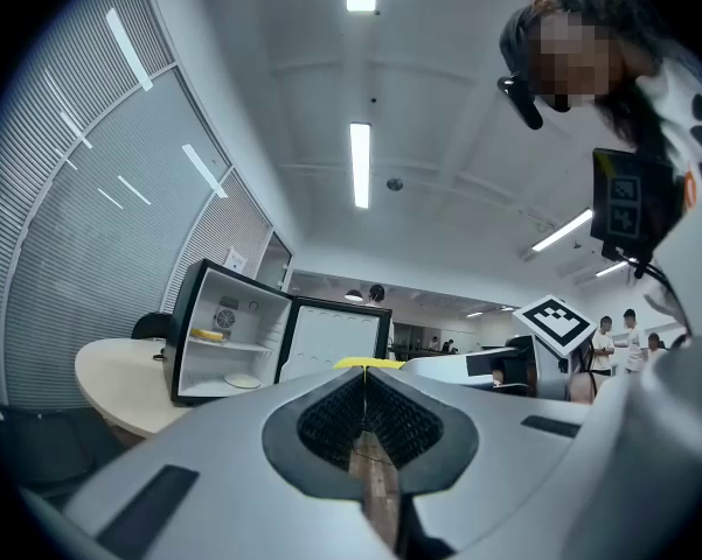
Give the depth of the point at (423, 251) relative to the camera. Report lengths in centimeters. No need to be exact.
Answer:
317
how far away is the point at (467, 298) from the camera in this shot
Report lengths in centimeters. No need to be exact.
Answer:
294
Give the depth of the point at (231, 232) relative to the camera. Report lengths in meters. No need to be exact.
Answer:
1.65
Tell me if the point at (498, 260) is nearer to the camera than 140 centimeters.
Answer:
No
